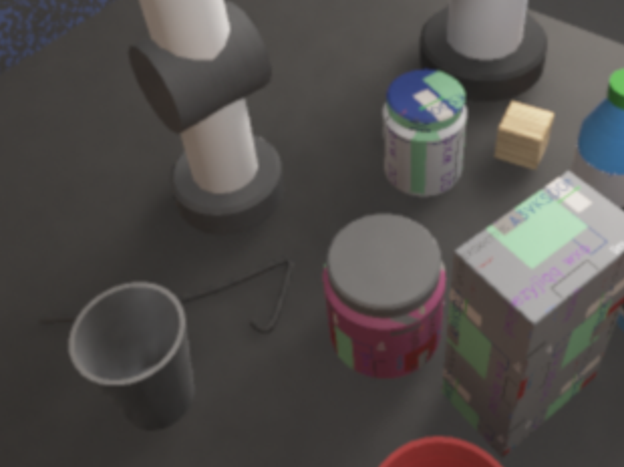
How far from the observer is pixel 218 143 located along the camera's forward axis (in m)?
0.603

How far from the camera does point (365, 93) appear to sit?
0.760 meters

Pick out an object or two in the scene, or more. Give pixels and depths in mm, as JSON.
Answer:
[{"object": "cube", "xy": [524, 135], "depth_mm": 657}, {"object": "jar", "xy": [385, 294], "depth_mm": 506}]

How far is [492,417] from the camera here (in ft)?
1.674

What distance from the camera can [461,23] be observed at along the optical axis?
0.706 meters

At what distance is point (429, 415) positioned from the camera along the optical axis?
0.556 m

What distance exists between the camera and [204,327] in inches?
24.20

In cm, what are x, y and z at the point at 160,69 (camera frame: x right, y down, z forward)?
(-10.5, -11.4, 52.9)

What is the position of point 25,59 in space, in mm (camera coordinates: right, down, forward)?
(-310, -189, 835)

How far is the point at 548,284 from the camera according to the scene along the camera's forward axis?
411mm

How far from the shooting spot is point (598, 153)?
54.1 cm

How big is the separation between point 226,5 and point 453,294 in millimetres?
272
